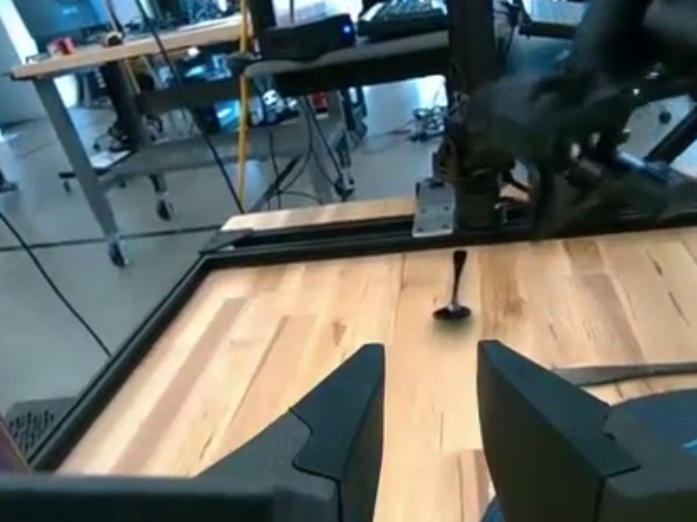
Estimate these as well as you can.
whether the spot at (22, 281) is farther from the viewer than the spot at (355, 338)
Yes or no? yes
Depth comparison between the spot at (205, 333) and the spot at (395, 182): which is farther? the spot at (395, 182)
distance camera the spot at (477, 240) 67.0 cm
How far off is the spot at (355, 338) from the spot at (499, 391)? 47.1 cm
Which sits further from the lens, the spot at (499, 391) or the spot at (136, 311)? the spot at (136, 311)
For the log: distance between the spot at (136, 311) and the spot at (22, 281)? 96.5 cm
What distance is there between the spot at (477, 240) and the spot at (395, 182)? 249.7 cm
